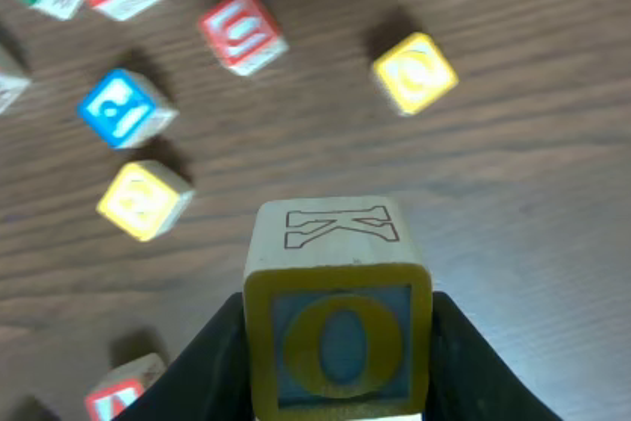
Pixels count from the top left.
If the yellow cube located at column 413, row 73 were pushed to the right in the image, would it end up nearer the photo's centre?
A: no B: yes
A

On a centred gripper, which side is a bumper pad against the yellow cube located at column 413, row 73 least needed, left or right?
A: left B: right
A

